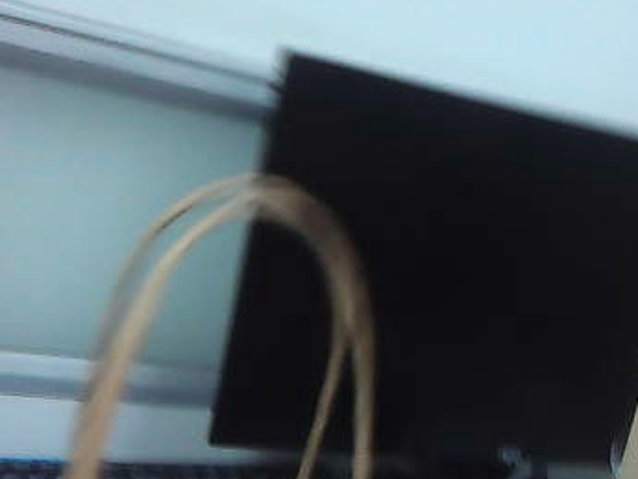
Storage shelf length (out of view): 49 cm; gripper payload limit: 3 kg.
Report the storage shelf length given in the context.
49 cm
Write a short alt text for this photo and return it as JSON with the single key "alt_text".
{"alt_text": "Blurry, tilted view of tan looped handles in front of a large black rectangular panel, with a pale wall behind."}
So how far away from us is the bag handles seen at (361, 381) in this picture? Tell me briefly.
That's 0.699 metres.
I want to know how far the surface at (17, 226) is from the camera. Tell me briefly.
Its depth is about 0.724 metres.
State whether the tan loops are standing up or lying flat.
Standing up
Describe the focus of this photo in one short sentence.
The photo is blurry, with soft edges throughout.
